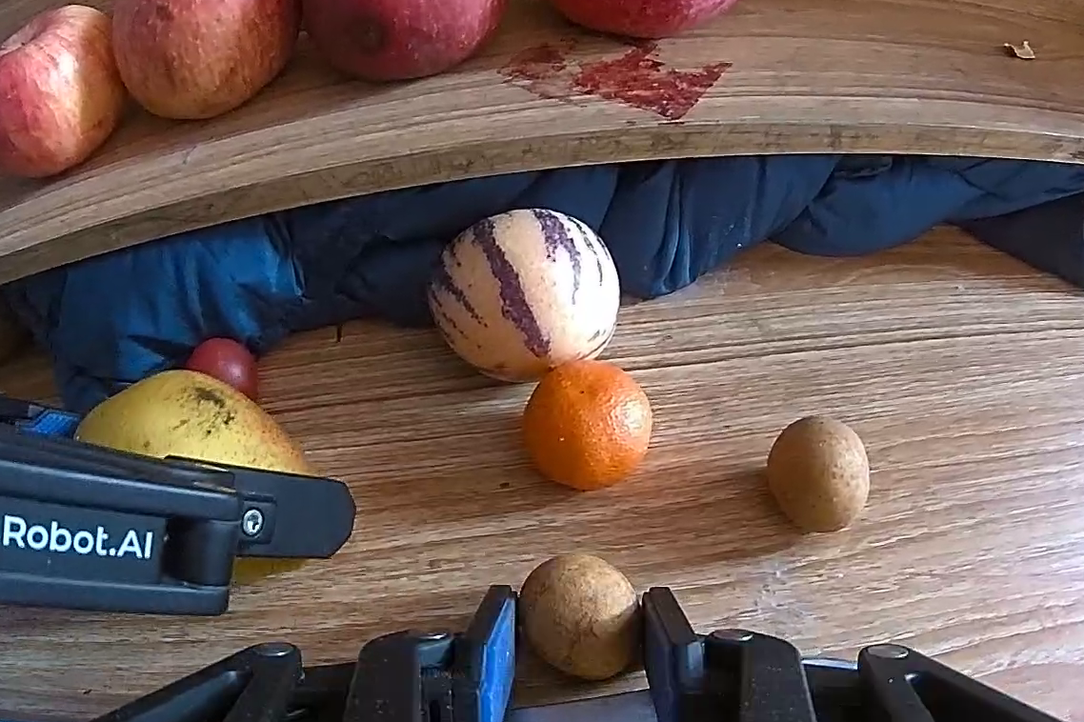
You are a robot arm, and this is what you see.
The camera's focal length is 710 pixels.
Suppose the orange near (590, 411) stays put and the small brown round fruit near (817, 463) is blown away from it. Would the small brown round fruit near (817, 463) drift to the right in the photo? yes
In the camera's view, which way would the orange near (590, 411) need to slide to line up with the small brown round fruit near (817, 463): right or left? right
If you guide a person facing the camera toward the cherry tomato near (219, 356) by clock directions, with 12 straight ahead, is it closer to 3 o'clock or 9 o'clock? 3 o'clock
